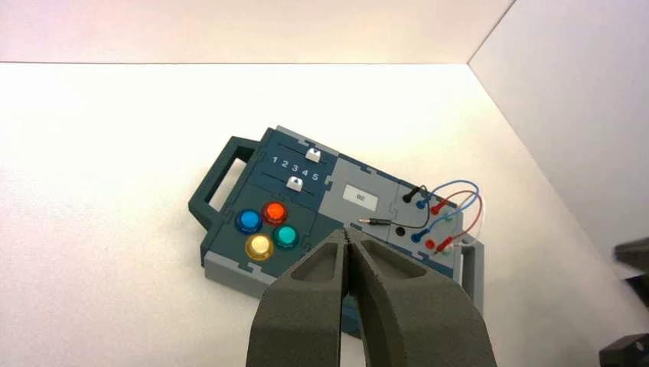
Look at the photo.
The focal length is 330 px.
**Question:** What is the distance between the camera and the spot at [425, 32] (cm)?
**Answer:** 74 centimeters

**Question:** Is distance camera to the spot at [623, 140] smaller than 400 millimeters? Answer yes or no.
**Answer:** no

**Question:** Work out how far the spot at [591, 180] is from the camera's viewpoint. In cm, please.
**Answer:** 66 centimeters

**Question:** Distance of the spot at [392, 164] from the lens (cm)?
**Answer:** 62 centimeters

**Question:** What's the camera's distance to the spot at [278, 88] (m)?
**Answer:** 0.64 meters

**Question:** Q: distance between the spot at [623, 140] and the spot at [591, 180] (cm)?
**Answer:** 9 centimeters

